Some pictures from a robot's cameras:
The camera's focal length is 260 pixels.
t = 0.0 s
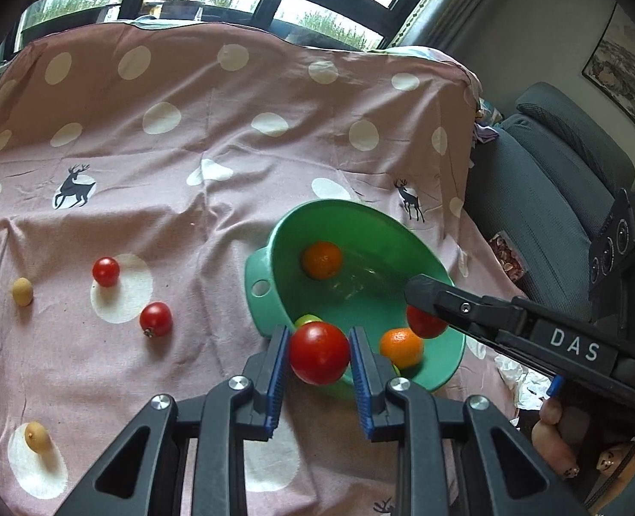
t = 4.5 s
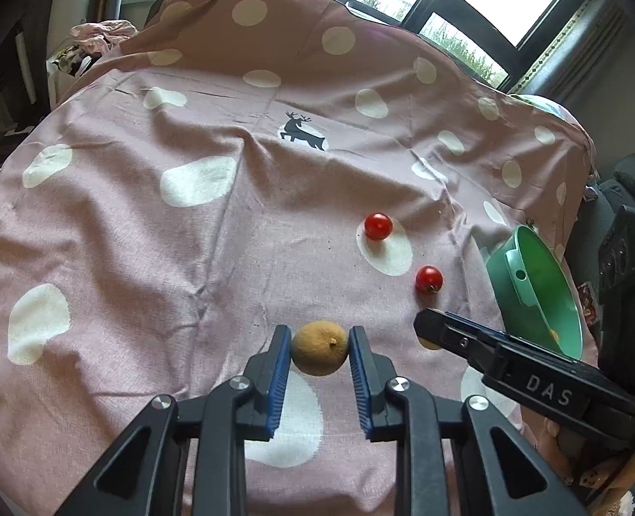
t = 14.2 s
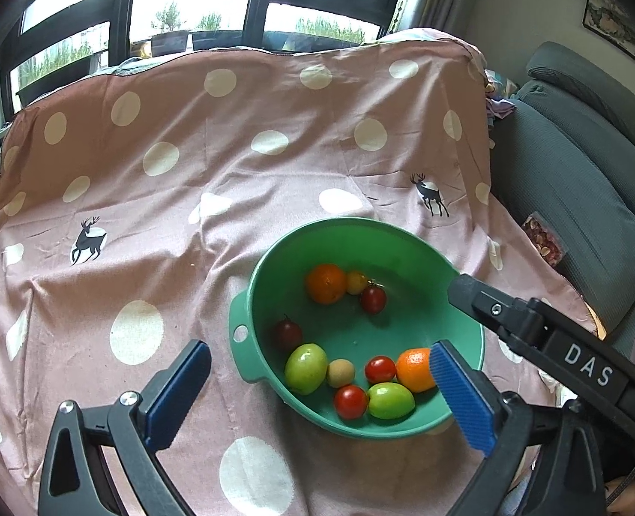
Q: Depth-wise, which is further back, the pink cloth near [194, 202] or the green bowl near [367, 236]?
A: The pink cloth.
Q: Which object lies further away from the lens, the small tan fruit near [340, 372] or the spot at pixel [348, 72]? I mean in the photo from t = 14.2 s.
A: The spot at pixel [348, 72].
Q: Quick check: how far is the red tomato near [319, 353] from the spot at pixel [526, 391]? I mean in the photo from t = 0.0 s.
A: 17.7 inches.
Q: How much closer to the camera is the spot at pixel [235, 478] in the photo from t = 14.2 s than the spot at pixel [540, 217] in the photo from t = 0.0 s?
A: 14.9 inches.
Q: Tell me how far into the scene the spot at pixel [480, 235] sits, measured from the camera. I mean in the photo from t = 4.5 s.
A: 12.2 inches.
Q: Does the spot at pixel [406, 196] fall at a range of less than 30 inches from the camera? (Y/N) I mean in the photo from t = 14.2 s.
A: Y.
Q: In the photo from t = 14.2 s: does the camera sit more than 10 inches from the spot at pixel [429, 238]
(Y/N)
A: Y.
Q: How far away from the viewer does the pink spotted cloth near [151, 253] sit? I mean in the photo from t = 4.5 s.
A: 5.9 inches.
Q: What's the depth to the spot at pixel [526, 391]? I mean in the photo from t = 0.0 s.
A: 11.8 inches.
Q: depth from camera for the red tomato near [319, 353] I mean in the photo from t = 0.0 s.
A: 4.2 inches.
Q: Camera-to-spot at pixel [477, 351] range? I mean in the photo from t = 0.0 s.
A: 13.6 inches.
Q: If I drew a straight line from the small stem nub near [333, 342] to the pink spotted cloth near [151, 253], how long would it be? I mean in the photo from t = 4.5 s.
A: 5.2 inches.
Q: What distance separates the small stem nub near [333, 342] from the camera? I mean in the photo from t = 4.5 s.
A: 4.3 inches.
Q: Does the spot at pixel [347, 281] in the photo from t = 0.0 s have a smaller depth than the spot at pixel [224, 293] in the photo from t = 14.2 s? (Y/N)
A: N.
